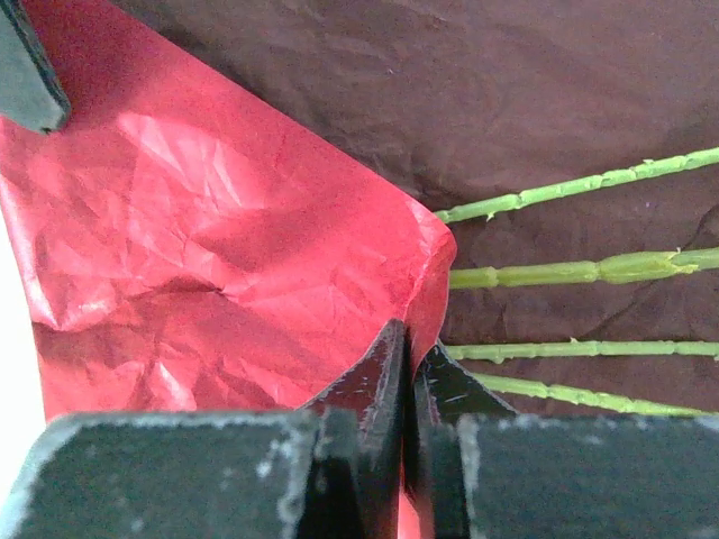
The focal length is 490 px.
From where the picture was taken, point (479, 339) is about 16.7 cm away.
In the real scene, point (600, 365) and point (215, 330) are separated by 13.3 cm, point to point.
From where the picture was taken, point (366, 235) is about 15.6 cm away.
